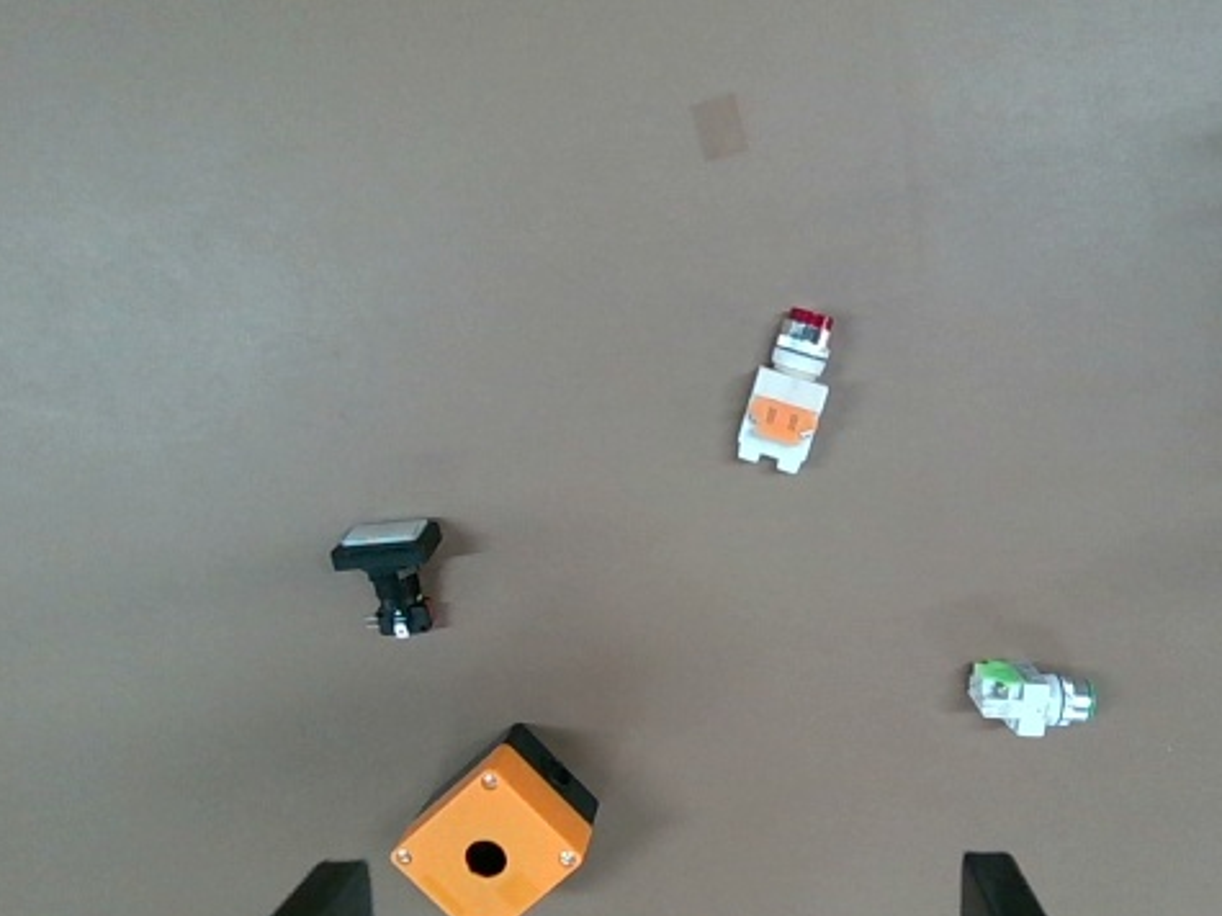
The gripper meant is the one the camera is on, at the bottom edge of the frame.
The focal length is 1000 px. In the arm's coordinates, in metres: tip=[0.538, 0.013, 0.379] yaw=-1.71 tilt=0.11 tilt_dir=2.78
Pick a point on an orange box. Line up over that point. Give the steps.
Orange box: pixel (502, 837)
Spot straight below the gripper: (733, 479)
Error right in the image ~ -0.120 m
Error up in the image ~ -0.173 m
Image right, in the arm's axes = (cos(yaw), sin(yaw)) = (cos(-1.71), sin(-1.71)) = (-0.139, -0.990)
Image up, in the arm's axes = (-sin(yaw), cos(yaw)) = (0.990, -0.139)
Move = error right * image right + error up * image up = -0.120 * (-0.139, -0.990) + (-0.173) * (0.990, -0.139) = (-0.155, 0.143) m
Target = tip + move = (0.538, 0.013) + (-0.155, 0.143) = (0.383, 0.156) m
Length of the move = sqrt((-0.155)**2 + 0.143**2) = 0.211 m
Lined up to begin with (within 0.02 m)? 0.211 >= 0.02, so no
